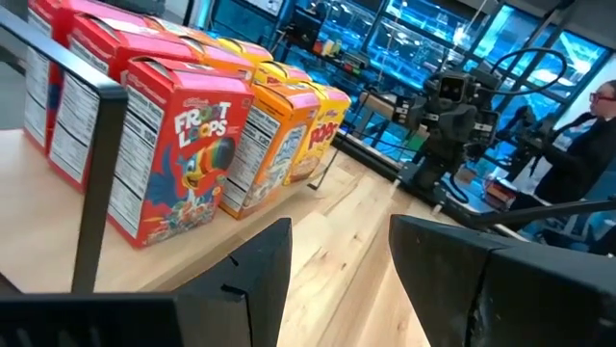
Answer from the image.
[request] sideways + vertical offset from gripper axis to the red boxes at column 172, row 153
Give it in metres. Use signs: + is right and down.
[reply] (-0.093, -0.004)
[request] How far forward is the red boxes at column 172, row 153, measured from the fingertips along where the gripper points (metres)?
[reply] 0.083
